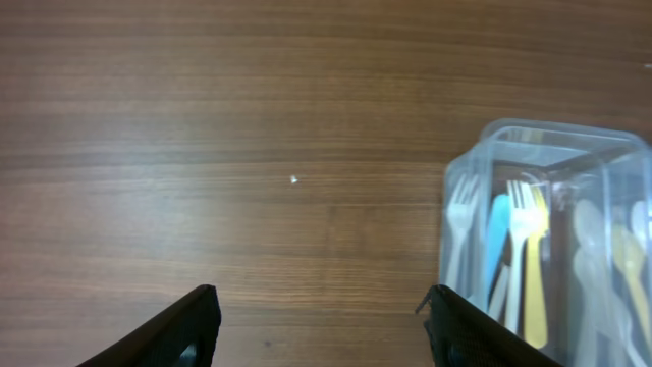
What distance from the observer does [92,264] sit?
1.052 ft

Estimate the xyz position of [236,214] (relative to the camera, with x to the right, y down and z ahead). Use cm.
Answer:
(-9.1, 3.0, 33.3)

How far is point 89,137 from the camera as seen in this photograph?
1.107 ft

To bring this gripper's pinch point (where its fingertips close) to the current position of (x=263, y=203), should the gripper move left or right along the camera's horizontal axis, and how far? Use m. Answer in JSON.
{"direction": "left", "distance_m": 0.063}

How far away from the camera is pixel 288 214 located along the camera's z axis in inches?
13.18

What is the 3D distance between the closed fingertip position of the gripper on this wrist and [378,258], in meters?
0.246

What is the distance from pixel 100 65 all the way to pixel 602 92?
551 millimetres

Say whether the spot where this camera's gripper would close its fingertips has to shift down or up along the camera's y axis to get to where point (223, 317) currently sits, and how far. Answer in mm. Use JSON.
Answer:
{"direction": "down", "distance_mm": 95}

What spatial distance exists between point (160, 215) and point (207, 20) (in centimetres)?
21.5

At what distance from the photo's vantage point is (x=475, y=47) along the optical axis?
368 mm

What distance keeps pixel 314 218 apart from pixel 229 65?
187 mm

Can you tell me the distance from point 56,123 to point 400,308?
398 millimetres

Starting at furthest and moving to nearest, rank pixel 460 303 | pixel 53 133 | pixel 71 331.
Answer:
pixel 53 133
pixel 71 331
pixel 460 303

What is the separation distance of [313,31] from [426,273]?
28.4cm

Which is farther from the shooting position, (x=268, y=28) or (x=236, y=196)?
(x=268, y=28)

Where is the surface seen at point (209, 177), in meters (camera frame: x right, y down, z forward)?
(-0.120, -0.007, 0.337)

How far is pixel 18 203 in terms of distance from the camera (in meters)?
0.325

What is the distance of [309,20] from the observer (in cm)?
36.4

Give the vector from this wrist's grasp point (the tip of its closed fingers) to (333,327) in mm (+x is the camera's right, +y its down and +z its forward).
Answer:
(8, 106, 227)

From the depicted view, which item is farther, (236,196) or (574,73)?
(574,73)

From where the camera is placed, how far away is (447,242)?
0.337 meters

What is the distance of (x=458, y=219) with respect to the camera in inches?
13.41

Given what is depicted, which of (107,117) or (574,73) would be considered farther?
(574,73)

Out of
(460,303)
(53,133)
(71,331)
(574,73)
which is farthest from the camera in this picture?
(574,73)

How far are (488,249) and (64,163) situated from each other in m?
0.441

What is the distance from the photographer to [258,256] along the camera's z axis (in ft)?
1.077

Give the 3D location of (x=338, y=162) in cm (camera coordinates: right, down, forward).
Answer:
(1.2, -2.3, 34.4)
